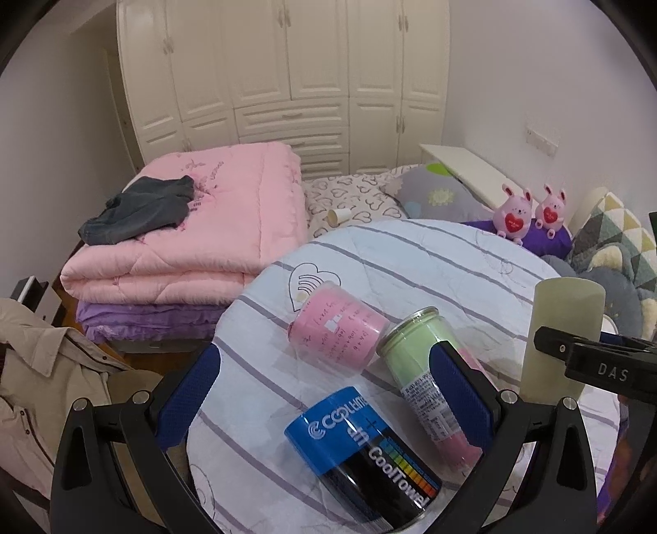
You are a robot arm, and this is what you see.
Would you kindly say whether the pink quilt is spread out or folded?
The pink quilt is folded up in a thick stack.
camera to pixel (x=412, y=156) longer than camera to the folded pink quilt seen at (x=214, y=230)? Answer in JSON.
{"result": true}
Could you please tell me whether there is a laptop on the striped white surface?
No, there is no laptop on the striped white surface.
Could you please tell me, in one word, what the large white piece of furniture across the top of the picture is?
Wardrobe
